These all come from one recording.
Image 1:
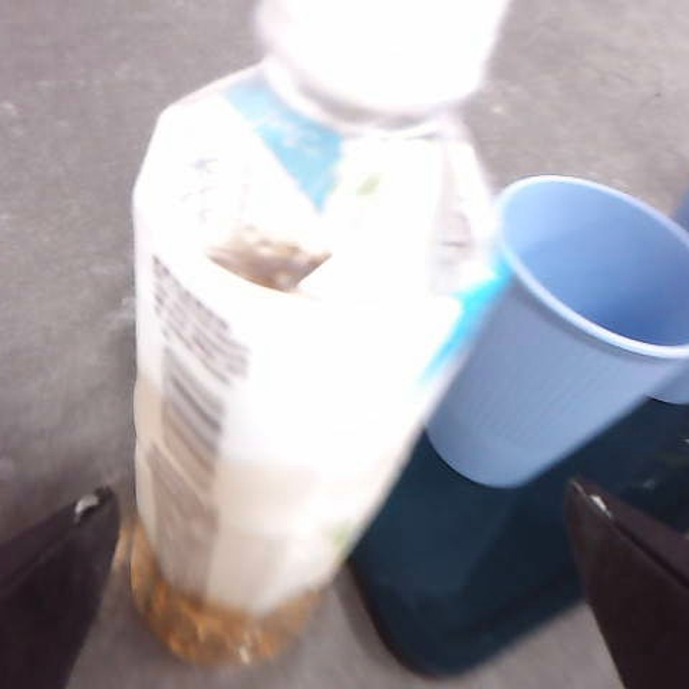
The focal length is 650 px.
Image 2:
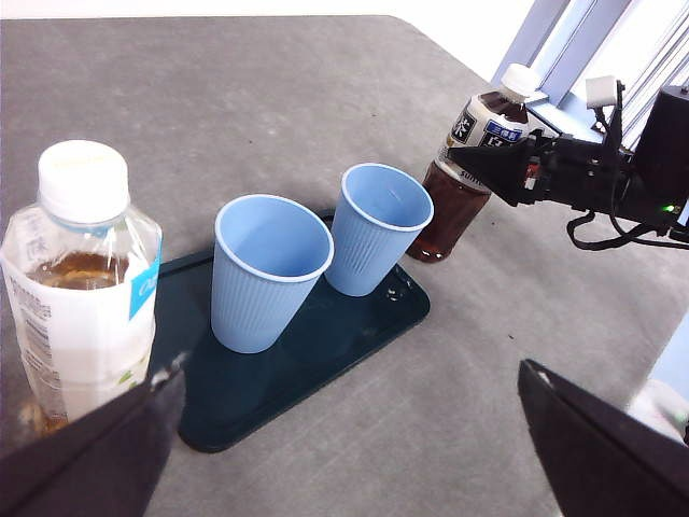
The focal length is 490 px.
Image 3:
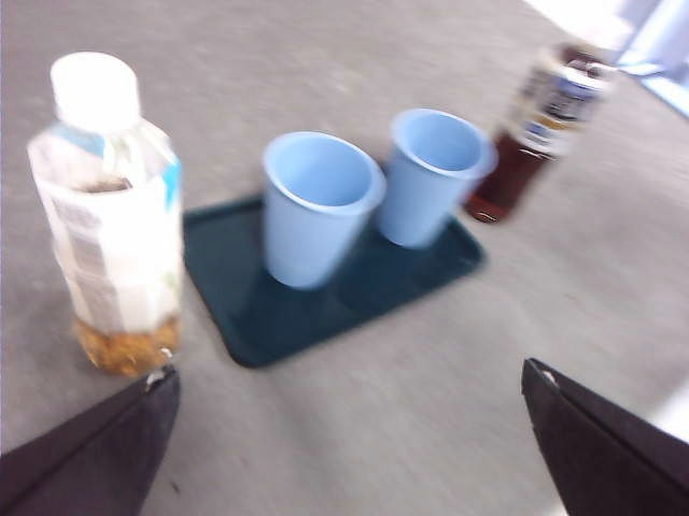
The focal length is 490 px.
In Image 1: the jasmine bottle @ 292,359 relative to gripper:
left 0.9 centimetres / up 3.5 centimetres / back 1.6 centimetres
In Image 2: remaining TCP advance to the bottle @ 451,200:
38.0 centimetres
